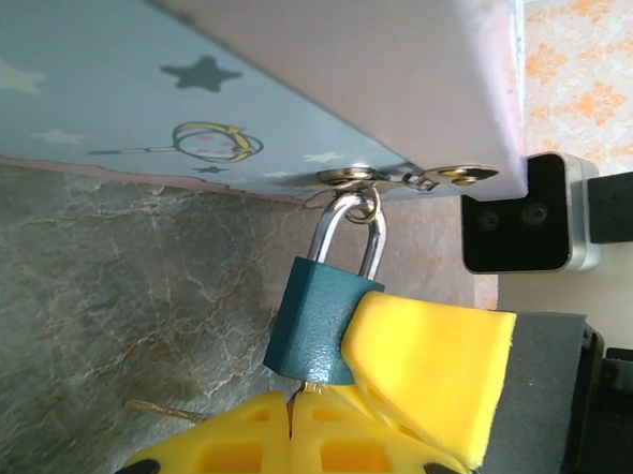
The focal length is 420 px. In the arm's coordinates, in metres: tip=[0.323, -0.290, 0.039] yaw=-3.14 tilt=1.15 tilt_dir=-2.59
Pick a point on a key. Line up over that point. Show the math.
Key: at (313, 389)
Where the gripper would land: (192, 398)
Gap right in the picture: about 0.000 m
Gap up in the picture: about 0.006 m
Picture right, in the arm's axes = (cos(yaw), sin(yaw)) = (cos(-3.14), sin(-3.14)) = (-1.000, -0.002)
Picture up, in the arm's axes = (-sin(yaw), cos(yaw)) = (0.002, -1.000)
Move = gap right * picture right + gap up * picture up = 0.000 * (-1.000, -0.002) + 0.006 * (0.002, -1.000) = (0.000, -0.006) m
New position = tip + move = (0.323, -0.290) + (0.000, -0.006) = (0.323, -0.296) m
Length of the move = sqrt(0.000^2 + (-0.006)^2) = 0.006 m
Lined up before moving (within 0.02 m)? 0.006 < 0.02, so yes
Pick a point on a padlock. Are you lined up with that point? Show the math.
Padlock: at (322, 323)
Where the gripper would land: (192, 398)
Gap right in the picture: about -0.003 m
Gap up in the picture: about 0.021 m
Picture right, in the arm's axes = (cos(yaw), sin(yaw)) = (cos(-3.14), sin(-3.14)) = (-1.000, -0.002)
Picture up, in the arm's axes = (-sin(yaw), cos(yaw)) = (0.002, -1.000)
Move = gap right * picture right + gap up * picture up = -0.003 * (-1.000, -0.002) + 0.021 * (0.002, -1.000) = (0.003, -0.021) m
New position = tip + move = (0.323, -0.290) + (0.003, -0.021) = (0.326, -0.311) m
Length of the move = sqrt(0.003^2 + (-0.021)^2) = 0.021 m
Lined up (within 0.02 m)? 0.021 >= 0.02, so no
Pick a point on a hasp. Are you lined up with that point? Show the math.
Hasp: at (349, 180)
Where the gripper would land: (192, 398)
Gap right in the picture: about -0.008 m (measured in the arm's xy plane; from this camera angle, the point appears right of the landing spot)
Gap up in the picture: about 0.048 m
Picture right, in the arm's axes = (cos(yaw), sin(yaw)) = (cos(-3.14), sin(-3.14)) = (-1.000, -0.002)
Picture up, in the arm's axes = (-sin(yaw), cos(yaw)) = (0.002, -1.000)
Move = gap right * picture right + gap up * picture up = -0.008 * (-1.000, -0.002) + 0.048 * (0.002, -1.000) = (0.008, -0.048) m
New position = tip + move = (0.323, -0.290) + (0.008, -0.048) = (0.331, -0.338) m
Length of the move = sqrt(0.008^2 + (-0.048)^2) = 0.049 m
Lined up (within 0.02 m)? 0.049 >= 0.02, so no
